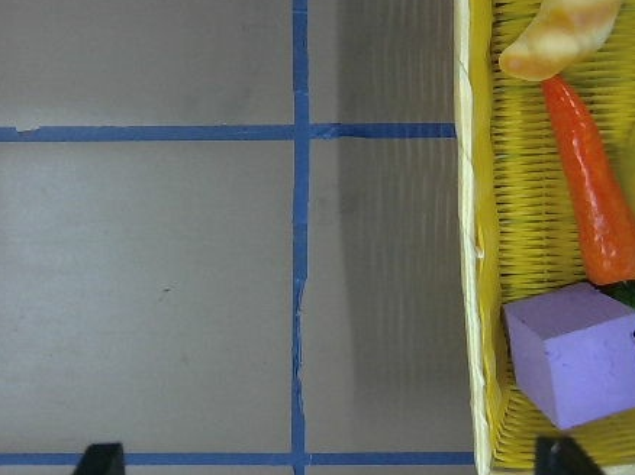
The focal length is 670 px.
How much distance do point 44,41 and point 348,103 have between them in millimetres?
200

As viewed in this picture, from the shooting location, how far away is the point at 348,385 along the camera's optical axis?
47.9 cm

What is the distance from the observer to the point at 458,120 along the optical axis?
0.38 m

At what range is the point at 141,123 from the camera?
0.43m

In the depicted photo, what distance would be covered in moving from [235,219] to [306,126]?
0.255ft

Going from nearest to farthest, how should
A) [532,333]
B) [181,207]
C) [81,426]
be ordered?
[532,333] < [181,207] < [81,426]

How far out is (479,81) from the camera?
393mm

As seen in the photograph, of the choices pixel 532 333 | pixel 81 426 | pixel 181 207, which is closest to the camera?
pixel 532 333

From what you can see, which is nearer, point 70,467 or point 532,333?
point 532,333

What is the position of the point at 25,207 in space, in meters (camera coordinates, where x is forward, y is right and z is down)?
(0.441, -0.196, -0.020)

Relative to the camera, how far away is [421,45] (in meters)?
0.43

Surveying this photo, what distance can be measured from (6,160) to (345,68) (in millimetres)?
231

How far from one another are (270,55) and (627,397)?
30.2 centimetres

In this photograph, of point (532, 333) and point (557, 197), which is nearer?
point (532, 333)

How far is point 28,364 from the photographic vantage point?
465 millimetres

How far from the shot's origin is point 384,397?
0.48 m

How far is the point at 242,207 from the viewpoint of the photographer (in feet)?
1.47

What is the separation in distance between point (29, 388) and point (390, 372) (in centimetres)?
25.5

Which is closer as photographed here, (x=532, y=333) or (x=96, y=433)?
(x=532, y=333)

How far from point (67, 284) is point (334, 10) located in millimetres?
255

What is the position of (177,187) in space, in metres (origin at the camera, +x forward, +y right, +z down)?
(0.443, -0.093, -0.033)

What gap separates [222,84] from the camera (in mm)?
429

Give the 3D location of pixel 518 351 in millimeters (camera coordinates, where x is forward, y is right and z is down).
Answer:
(443, 128, 73)
